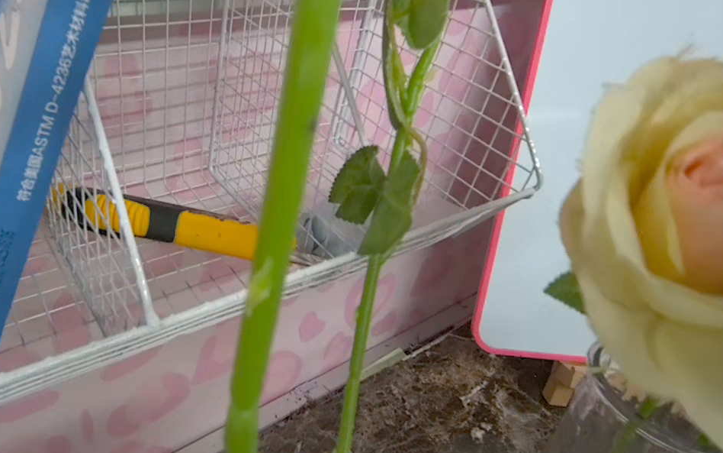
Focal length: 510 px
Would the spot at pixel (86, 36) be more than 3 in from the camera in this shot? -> Yes
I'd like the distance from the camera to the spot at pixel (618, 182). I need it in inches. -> 5.9 in or so.
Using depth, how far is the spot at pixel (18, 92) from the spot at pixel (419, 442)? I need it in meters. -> It's about 0.465 m.
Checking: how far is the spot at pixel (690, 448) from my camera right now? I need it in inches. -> Roughly 11.8 in from the viewpoint.
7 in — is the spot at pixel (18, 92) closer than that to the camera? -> Yes
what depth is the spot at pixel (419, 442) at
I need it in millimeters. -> The spot at pixel (419, 442) sits about 506 mm away.
